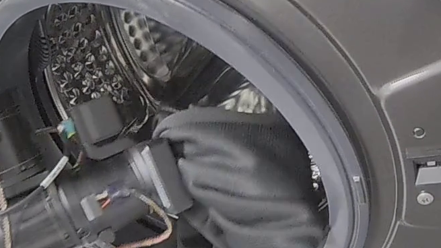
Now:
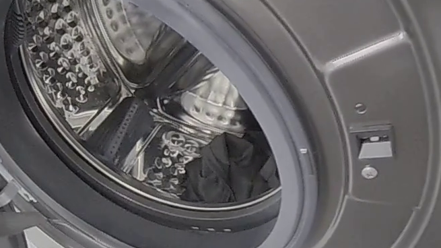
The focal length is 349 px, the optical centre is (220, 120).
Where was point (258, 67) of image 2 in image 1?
[307, 90]
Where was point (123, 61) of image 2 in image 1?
[148, 80]
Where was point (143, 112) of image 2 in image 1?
hidden
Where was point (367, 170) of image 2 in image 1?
[423, 196]
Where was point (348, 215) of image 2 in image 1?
[399, 241]
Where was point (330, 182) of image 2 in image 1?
[381, 208]
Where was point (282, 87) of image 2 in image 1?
[333, 112]
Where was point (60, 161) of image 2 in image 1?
hidden
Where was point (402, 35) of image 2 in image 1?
out of view
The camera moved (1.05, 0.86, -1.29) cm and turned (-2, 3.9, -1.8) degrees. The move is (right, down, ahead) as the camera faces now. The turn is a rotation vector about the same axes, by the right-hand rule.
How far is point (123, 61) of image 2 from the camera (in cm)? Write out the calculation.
Match in image 1: (148, 80)
Lens distortion: small
With the camera's turn undone = (148, 80) rotated by (2, -3.9, 1.8) degrees = (124, 64)
Parallax in y = 64 - 61 = 3 px, too small to triangulate
Depth by eye ≈ 62.9 cm
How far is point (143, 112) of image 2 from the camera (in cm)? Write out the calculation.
Match in image 1: hidden, so can't triangulate
Depth by eye ≈ 63.0 cm
